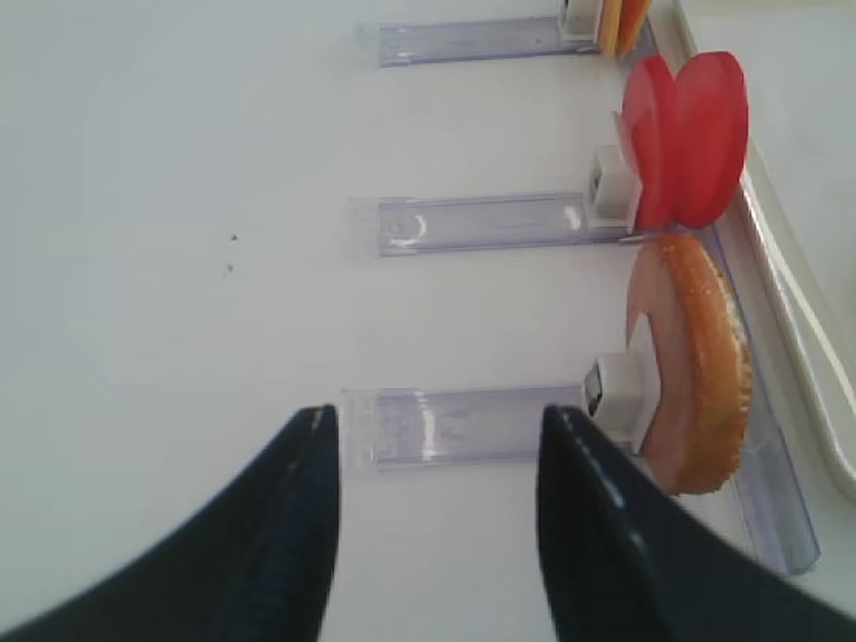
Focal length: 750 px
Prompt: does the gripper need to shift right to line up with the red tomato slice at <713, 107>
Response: Yes.

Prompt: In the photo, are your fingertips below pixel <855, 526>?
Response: No.

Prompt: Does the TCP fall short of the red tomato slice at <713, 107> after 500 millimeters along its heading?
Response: No.

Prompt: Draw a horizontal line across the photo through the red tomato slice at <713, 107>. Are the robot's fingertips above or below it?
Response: Below.

